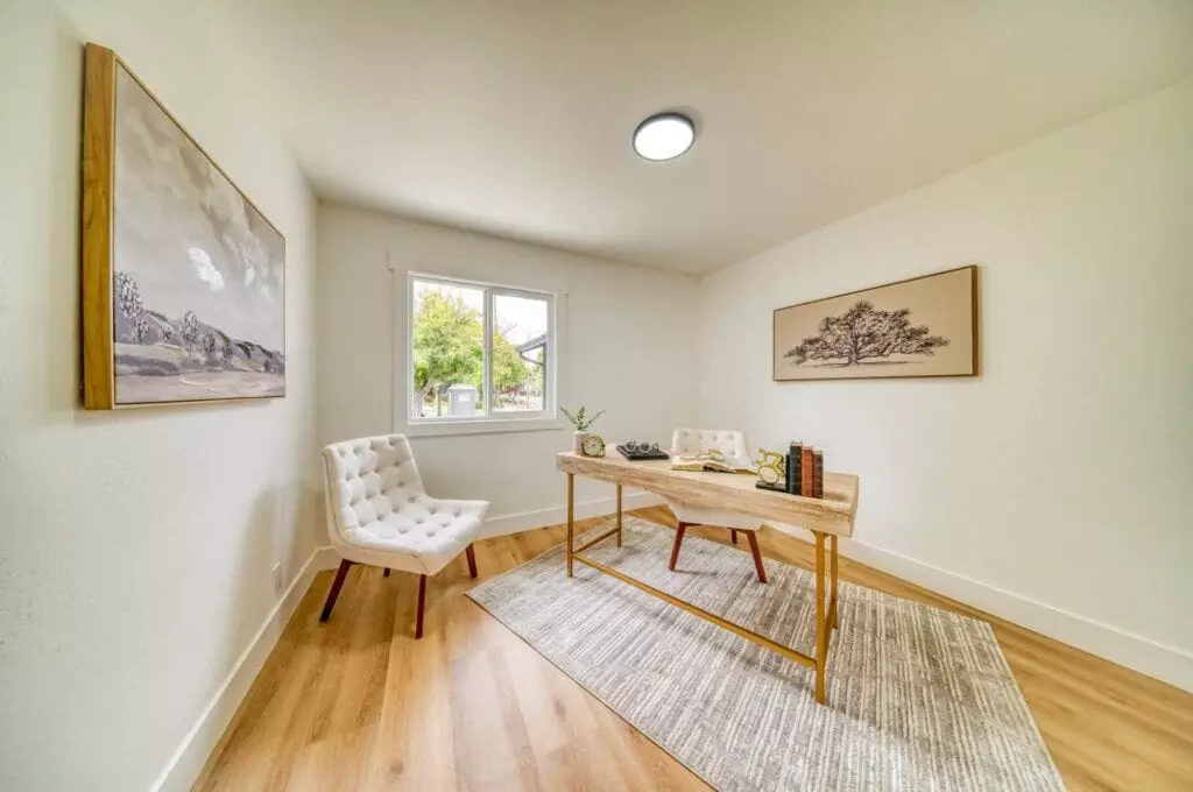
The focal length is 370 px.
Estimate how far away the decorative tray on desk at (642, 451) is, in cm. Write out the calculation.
Edges: (617, 452), (666, 452)
Physical size ≈ 29.5 cm
Size in pixels = 666 - 617 = 49 px
Distance from the camera = focal length · physical size / size in pixels = 370 · 29.5 / 49 = 222.8 cm
